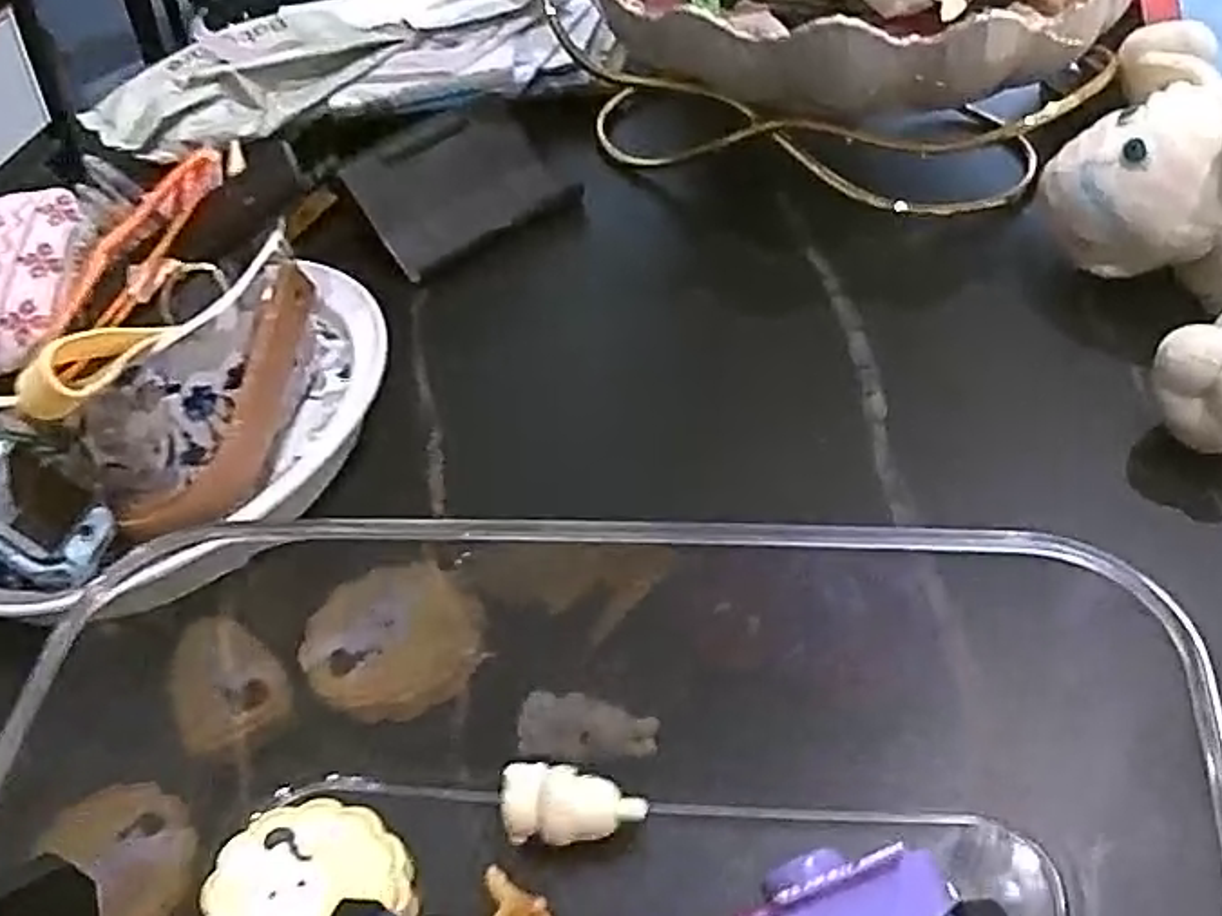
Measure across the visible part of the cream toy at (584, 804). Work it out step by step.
True size ≈ 3.7 cm
Endpoints: (502, 804), (647, 804)
Size in the image = 647 - 502 = 145 px
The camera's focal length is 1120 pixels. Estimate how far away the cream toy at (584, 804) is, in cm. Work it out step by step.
Depth = focal length · true size / size in the image = 1120 · 3.7 / 145 = 28.6 cm
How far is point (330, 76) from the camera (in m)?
0.459
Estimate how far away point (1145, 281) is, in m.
0.436
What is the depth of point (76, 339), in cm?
29.9
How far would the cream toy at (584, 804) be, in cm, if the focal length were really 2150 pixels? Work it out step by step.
Depth = focal length · true size / size in the image = 2150 · 3.7 / 145 = 54.9 cm
